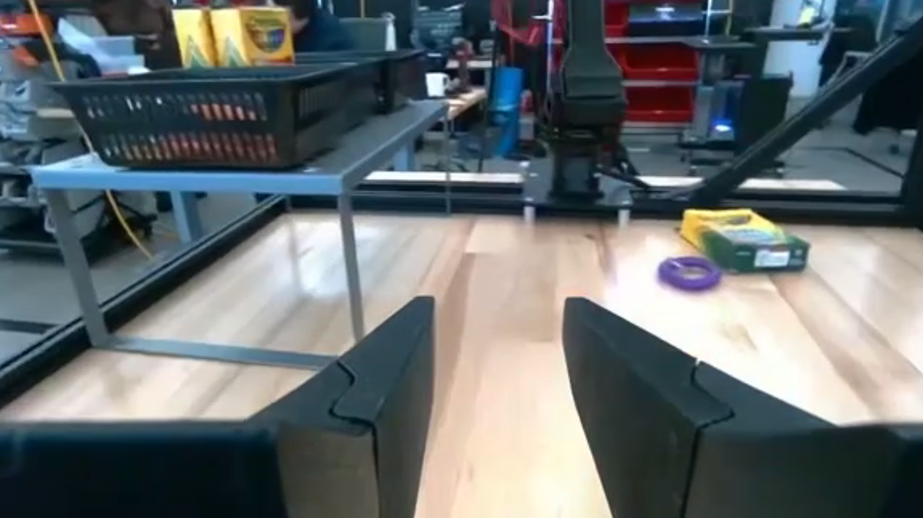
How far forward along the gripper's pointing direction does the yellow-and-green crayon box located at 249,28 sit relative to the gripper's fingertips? About 343 mm along the axis.
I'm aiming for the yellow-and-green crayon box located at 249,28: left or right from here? Going by the photo, left.
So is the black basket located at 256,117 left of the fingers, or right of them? For the black basket located at 256,117, it's left.
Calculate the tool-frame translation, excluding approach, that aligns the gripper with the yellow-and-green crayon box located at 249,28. The gripper should go 174 mm to the left and 69 mm up.
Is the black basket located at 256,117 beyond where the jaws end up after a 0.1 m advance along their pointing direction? yep
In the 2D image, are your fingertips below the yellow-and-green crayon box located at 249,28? Yep.
